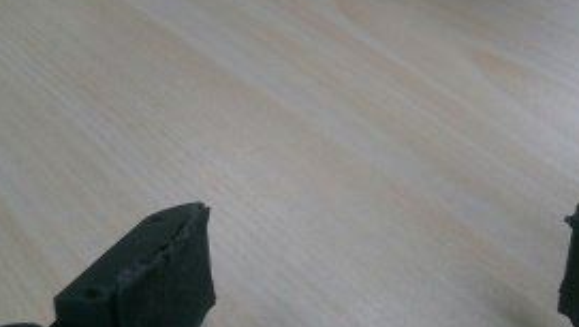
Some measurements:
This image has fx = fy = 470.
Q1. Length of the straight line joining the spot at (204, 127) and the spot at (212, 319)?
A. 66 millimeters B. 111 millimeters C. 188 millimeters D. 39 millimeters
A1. A

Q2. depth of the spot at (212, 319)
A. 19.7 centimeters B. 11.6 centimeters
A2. B

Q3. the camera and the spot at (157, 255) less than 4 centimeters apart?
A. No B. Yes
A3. A

